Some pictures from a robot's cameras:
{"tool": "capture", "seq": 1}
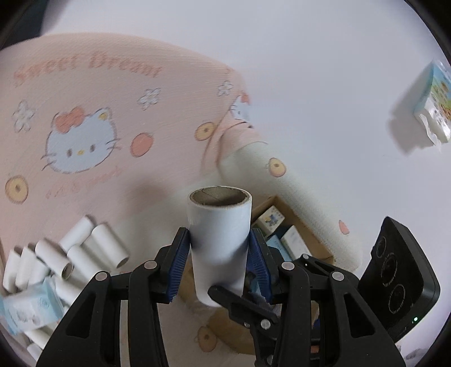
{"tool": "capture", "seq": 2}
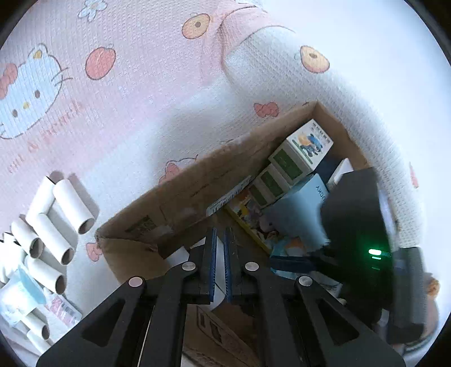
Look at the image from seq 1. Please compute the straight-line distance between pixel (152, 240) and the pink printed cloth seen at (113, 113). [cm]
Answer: 32.1
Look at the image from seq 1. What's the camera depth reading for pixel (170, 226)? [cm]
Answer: 45.3
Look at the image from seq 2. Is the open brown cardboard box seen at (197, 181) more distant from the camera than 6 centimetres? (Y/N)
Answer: Y
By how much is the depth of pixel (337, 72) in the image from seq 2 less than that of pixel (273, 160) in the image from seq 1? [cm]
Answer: 28.6
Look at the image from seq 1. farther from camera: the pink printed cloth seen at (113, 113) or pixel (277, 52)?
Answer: pixel (277, 52)
